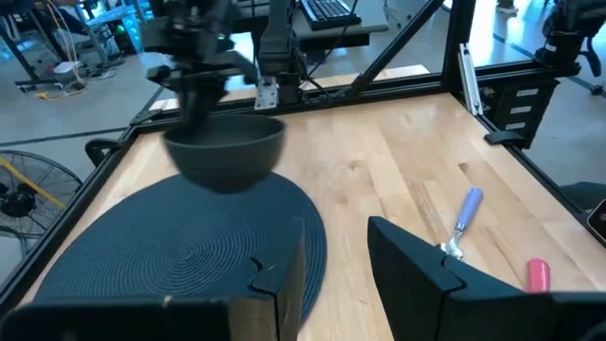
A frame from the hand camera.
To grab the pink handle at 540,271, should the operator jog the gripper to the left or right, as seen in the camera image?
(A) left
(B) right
B
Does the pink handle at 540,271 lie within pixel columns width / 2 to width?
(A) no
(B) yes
B
